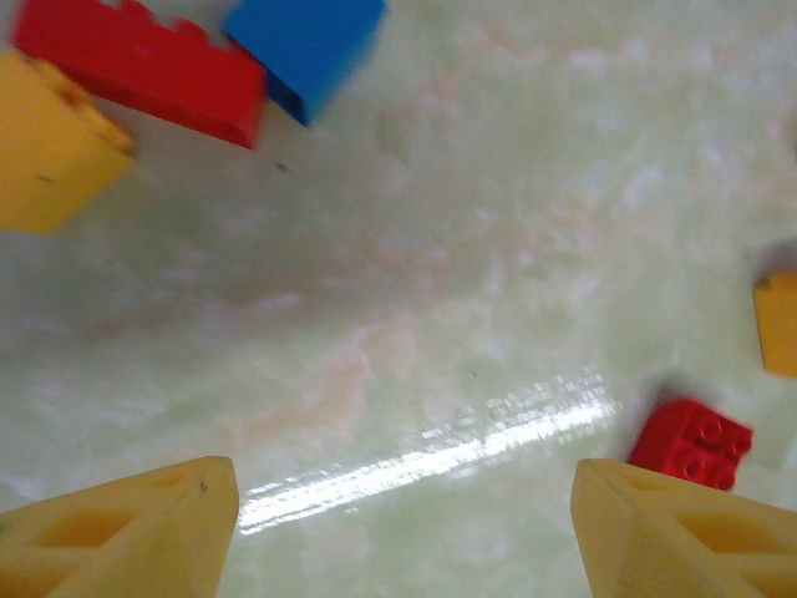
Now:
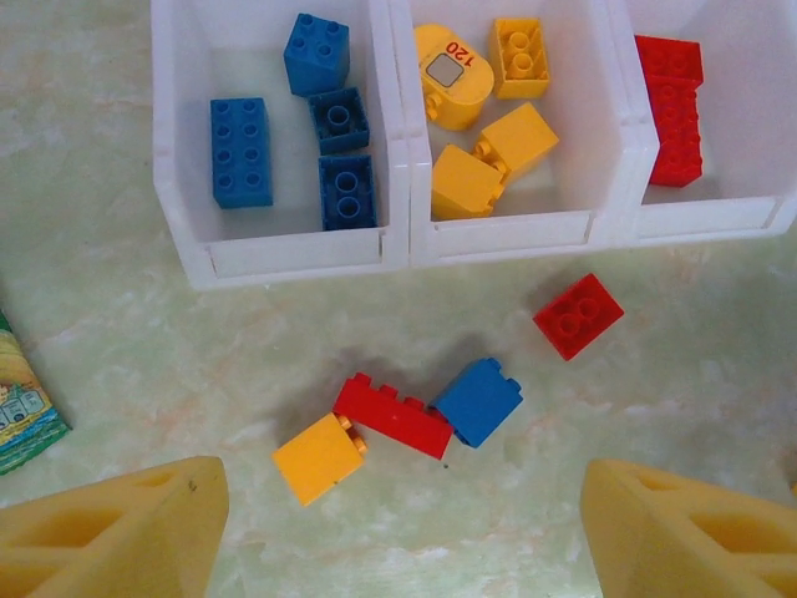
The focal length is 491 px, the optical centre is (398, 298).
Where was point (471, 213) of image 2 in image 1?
out of view
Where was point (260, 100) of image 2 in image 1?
out of view
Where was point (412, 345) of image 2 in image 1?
out of view
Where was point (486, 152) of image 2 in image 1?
out of view
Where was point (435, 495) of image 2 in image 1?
[269, 215]
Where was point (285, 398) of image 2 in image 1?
out of view
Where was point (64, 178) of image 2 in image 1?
out of view
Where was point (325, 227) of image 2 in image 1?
out of view
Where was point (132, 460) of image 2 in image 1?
out of view
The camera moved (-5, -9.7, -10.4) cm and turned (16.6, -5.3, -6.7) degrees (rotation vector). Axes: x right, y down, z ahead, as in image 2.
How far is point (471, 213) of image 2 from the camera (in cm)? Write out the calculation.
Match in image 1: out of view, so can't triangulate
Estimated depth ≈ 28.7 cm
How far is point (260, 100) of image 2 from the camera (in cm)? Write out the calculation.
Match in image 1: out of view, so can't triangulate
Estimated depth ≈ 29.9 cm
